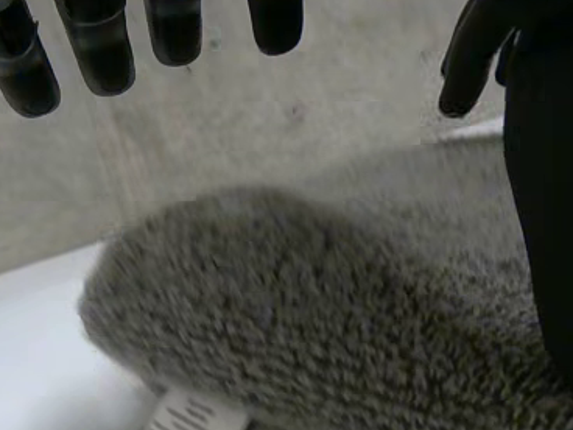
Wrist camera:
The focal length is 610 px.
The point at column 119, row 148 lies at roughly 64.0cm from the camera.
The point at column 257, row 156 lies at roughly 70.7cm from the camera.
The point at column 388, row 150 lies at roughly 78.5cm from the camera.
